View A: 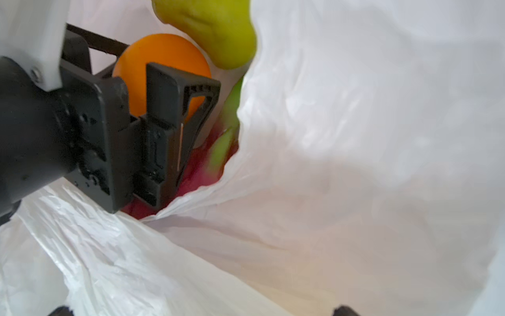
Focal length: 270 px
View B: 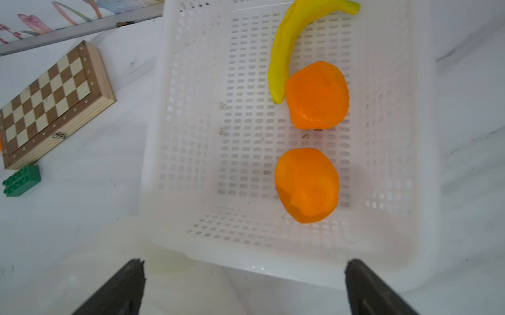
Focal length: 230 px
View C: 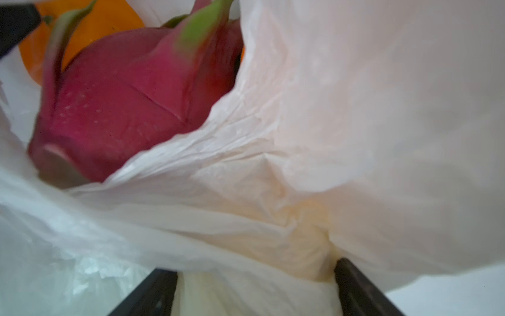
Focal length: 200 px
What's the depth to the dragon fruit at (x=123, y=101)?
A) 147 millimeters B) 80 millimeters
B)
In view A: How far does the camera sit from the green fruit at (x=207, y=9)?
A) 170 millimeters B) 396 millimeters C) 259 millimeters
A)
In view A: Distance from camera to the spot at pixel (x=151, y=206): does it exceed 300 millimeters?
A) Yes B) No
B)
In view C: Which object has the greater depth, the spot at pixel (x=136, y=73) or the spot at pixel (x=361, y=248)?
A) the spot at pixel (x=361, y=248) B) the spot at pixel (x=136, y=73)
A)
